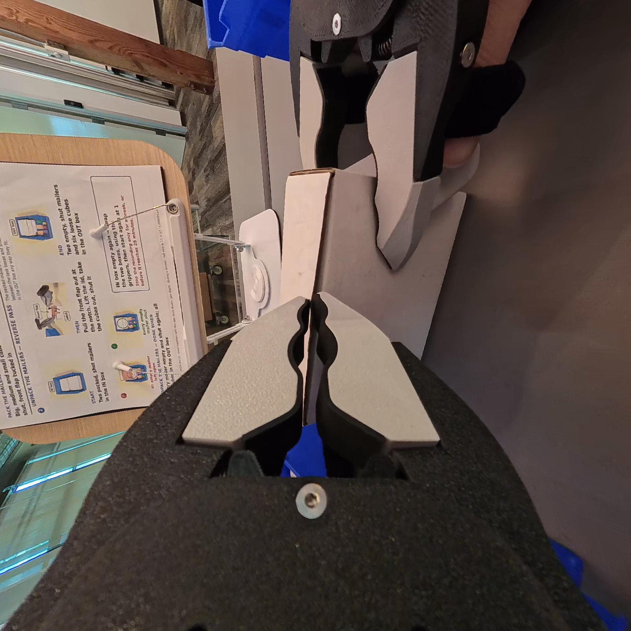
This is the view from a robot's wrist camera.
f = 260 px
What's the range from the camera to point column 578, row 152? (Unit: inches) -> 5.2 inches.
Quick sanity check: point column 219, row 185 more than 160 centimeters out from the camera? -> Yes.
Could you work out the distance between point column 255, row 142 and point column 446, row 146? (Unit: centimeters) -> 38.6 centimeters.
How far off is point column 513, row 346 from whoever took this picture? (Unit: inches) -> 6.5 inches.
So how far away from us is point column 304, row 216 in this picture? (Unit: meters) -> 0.142 meters.
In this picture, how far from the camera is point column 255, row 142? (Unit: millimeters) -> 412 millimeters.
